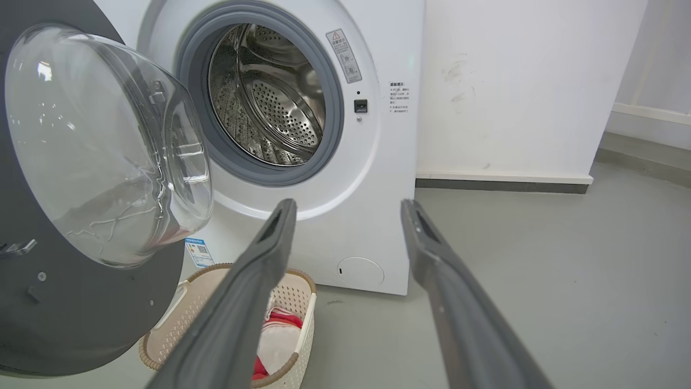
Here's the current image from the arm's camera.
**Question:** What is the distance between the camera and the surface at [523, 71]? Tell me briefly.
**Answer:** Estimated at 860mm.

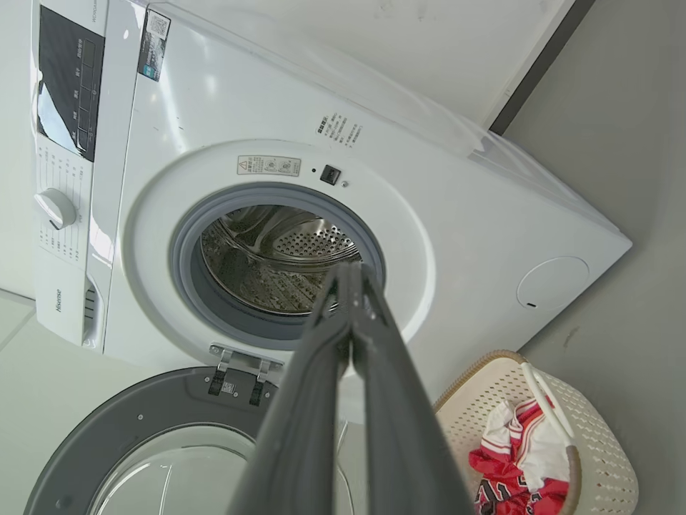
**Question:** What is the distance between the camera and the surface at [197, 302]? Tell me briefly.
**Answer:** Estimated at 605mm.

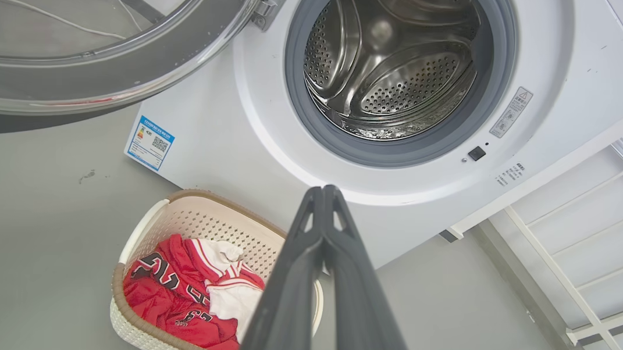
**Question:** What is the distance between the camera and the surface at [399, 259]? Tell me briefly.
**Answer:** Estimated at 1024mm.

